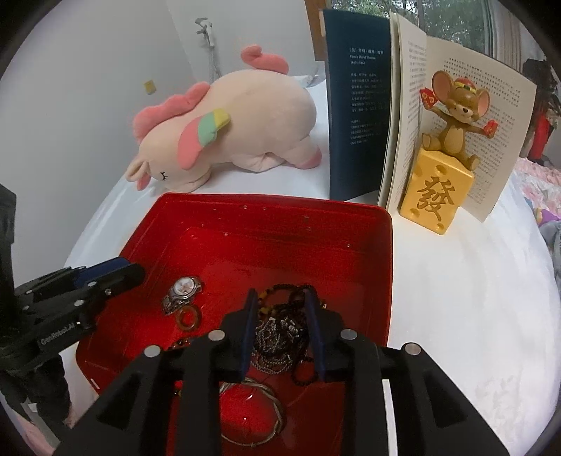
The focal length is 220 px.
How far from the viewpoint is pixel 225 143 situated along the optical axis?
253 mm

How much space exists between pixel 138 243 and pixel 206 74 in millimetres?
1719

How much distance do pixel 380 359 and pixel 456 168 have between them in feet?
0.63

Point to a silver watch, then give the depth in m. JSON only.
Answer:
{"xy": [182, 293], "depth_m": 0.203}

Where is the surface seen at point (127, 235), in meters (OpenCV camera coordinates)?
(-0.266, -0.006, 0.308)

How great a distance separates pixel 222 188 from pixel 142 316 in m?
0.22

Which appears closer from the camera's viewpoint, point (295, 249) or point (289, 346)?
point (289, 346)

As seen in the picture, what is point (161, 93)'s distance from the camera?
104.9 centimetres

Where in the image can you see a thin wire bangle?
[256,414]

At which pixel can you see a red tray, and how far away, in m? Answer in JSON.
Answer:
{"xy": [266, 203], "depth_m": 0.194}

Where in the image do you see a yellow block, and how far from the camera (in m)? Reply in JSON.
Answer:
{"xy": [434, 189], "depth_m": 0.175}

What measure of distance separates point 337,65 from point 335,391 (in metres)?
0.26

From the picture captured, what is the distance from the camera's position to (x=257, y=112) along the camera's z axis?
230 mm

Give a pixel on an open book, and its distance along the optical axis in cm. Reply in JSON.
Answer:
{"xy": [392, 105], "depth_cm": 11.3}

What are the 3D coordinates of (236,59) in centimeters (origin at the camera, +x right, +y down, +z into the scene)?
(-32.6, -132.5, 115.7)

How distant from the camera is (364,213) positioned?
0.16 m

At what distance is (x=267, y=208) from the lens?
19.8 centimetres

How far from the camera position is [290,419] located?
12.8 centimetres

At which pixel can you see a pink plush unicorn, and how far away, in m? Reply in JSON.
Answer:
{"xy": [227, 130], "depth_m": 0.236}

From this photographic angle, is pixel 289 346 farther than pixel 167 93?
No

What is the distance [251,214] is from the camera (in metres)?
0.21

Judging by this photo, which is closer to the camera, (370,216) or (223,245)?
(370,216)

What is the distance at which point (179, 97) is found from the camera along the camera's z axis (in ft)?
0.73
